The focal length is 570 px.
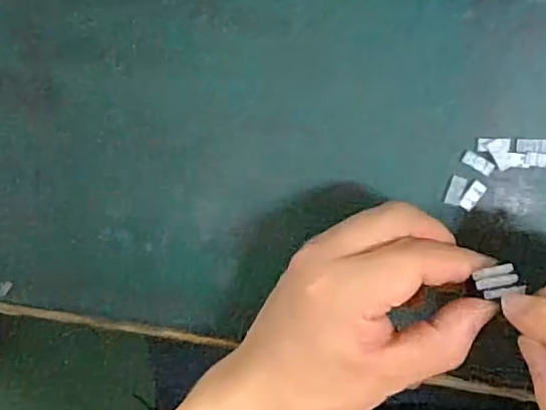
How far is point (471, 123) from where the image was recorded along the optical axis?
0.978 ft

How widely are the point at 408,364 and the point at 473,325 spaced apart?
0.108ft

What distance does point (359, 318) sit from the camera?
23.6 cm

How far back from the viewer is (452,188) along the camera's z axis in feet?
0.996

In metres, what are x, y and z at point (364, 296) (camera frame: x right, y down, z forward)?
(0.038, 0.038, 0.235)

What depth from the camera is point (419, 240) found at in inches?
9.96

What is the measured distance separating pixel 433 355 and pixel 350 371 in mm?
36

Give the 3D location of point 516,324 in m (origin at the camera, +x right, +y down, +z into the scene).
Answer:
(0.100, 0.049, 0.236)

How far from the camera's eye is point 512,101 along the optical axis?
0.295 metres

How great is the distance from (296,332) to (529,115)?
0.543ft

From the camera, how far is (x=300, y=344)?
0.802ft

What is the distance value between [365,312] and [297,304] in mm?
30

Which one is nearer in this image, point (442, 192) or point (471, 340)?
point (471, 340)

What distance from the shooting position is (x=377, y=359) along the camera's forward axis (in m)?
0.249

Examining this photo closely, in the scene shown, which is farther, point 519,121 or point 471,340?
point 519,121

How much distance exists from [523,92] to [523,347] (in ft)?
0.429

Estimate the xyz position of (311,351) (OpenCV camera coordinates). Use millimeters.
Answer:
(16, 62, 244)

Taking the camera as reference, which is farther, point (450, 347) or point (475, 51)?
point (475, 51)

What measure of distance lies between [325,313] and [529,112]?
0.510ft

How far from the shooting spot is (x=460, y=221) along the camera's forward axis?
0.306 meters

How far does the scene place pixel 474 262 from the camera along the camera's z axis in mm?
258
